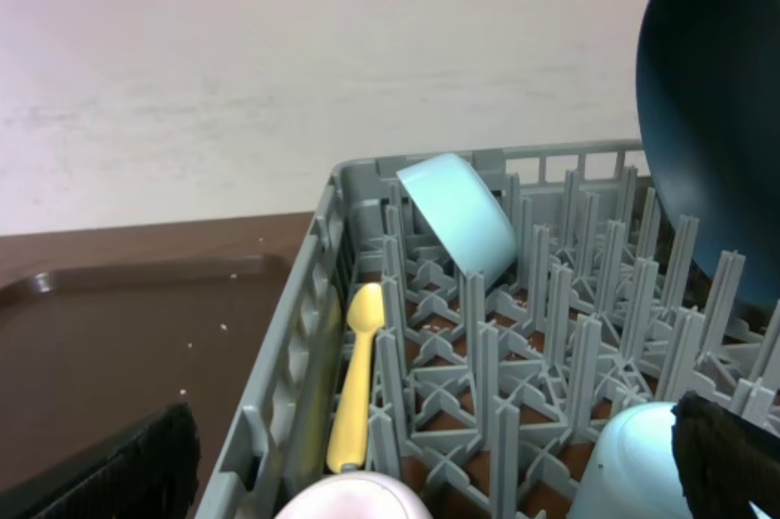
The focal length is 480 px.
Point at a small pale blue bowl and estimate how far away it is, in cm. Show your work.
Location: (451, 195)
Endpoints: (427, 161), (503, 271)
Size in pixels = sqrt((503 - 427)^2 + (271 - 161)^2) = 134 px
Physical size ≈ 10.4 cm
Distance from the camera = focal length * physical size / size in pixels = 480 * 10.4 / 134 = 37.3 cm
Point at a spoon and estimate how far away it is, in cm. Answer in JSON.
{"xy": [365, 314], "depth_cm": 36.7}
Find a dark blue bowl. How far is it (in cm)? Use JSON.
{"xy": [773, 84], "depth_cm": 29.7}
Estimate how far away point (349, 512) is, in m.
0.150
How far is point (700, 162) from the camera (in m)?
0.362
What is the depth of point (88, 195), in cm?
59.8
